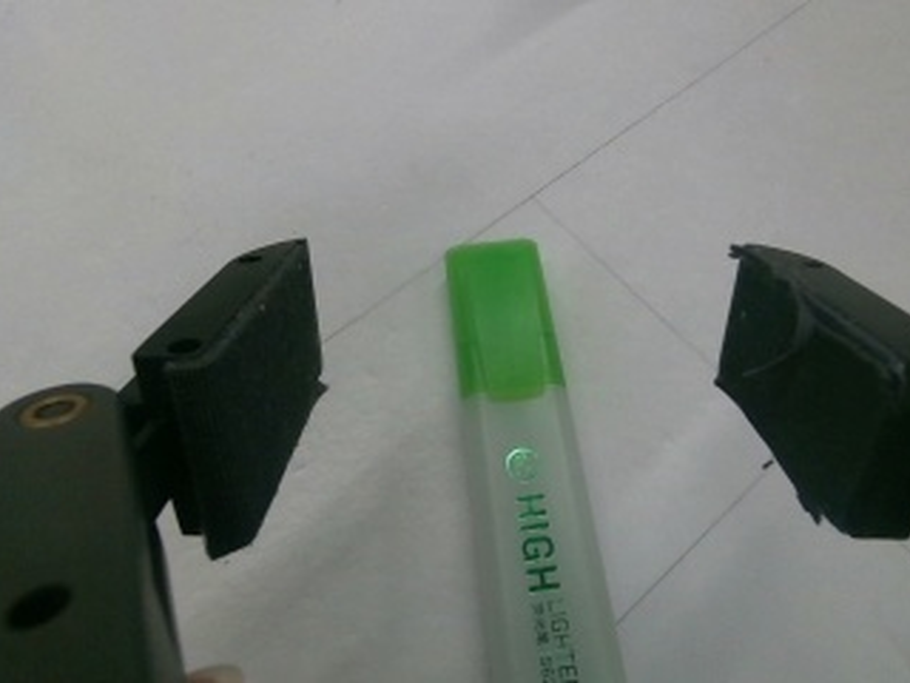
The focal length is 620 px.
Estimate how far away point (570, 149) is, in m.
0.188
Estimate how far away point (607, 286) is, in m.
0.167
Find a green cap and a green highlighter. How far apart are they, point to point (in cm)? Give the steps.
Green cap: pixel (507, 357), depth ≈ 14.4 cm
Green highlighter: pixel (550, 618), depth ≈ 12.0 cm
Offset across the image ≈ 5.1 cm
Depth offset = 14.4 - 12.0 = 2.4 cm
Straight-line distance = √(offset across the image² + depth offset²) = √(5.1² + 2.4²) = 5.6 cm
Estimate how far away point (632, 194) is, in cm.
18.1
